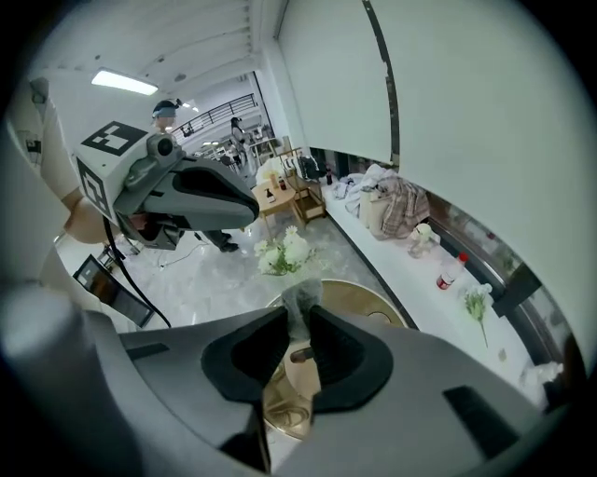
The spot at (302,168) — depth? Round it. Answer in a sentence.
The camera is 4 ft from the spot at (302,168).

Locate any flowers with one point.
(283,252)

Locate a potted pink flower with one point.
I don't see a potted pink flower.

What distance separates the spot at (311,202) from the camera? Round it. Answer in a sentence.
The camera is 6 ft from the spot at (311,202).

Do you have the round gold tabletop in sight?
yes

